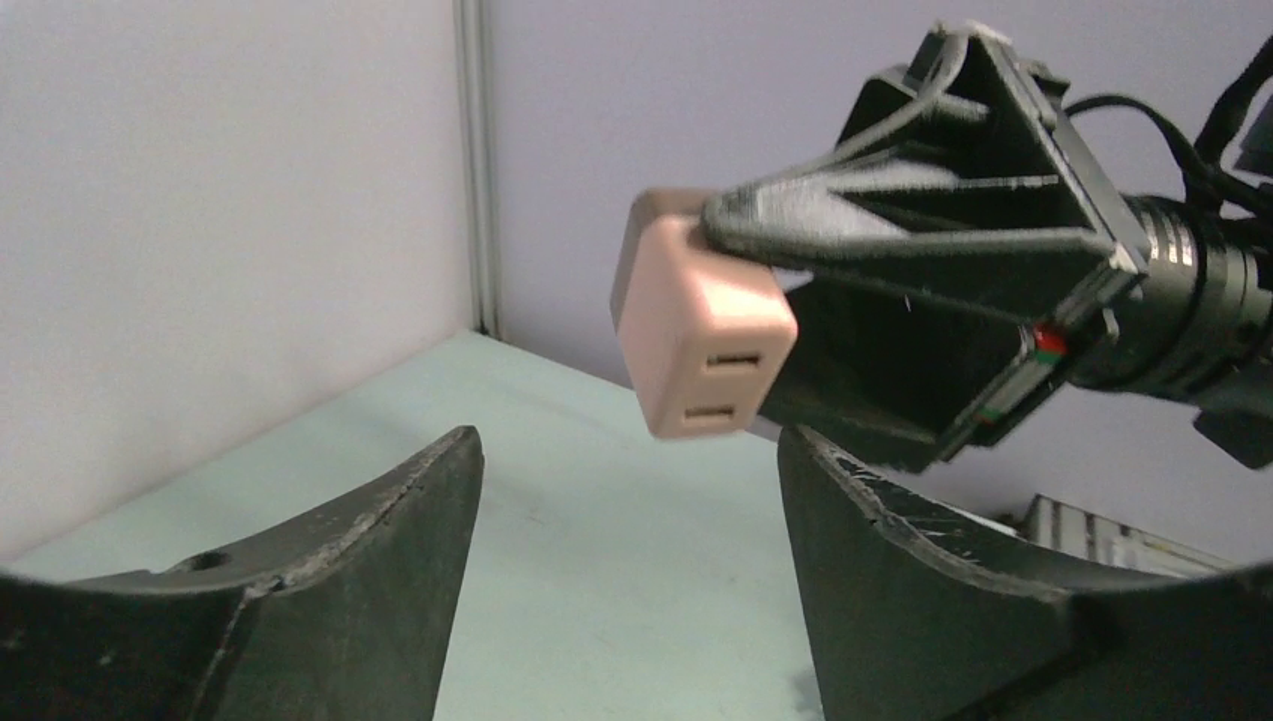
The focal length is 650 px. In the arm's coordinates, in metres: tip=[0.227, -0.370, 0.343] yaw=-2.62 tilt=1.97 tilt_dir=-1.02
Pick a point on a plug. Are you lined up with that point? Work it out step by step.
Plug: pixel (706, 338)
Spot straight below the gripper: (630, 438)
Gap right in the image ~ 0.013 m
Gap up in the image ~ -0.012 m, ignoring height (the point only appears above the landing spot because of the viewpoint)
Image right, in the arm's axes = (cos(yaw), sin(yaw)) = (cos(-2.62), sin(-2.62)) = (-0.867, -0.498)
Image up, in the arm's axes = (-sin(yaw), cos(yaw)) = (0.498, -0.867)
Move = gap right * image right + gap up * image up = 0.013 * (-0.867, -0.498) + (-0.012) * (0.498, -0.867) = (-0.017, 0.004) m
Target = tip + move = (0.227, -0.370) + (-0.017, 0.004) = (0.210, -0.366) m
Distance to move = sqrt((-0.017)**2 + 0.004**2) = 0.017 m
Lined up (within 0.02 m)? 0.017 < 0.02, so yes
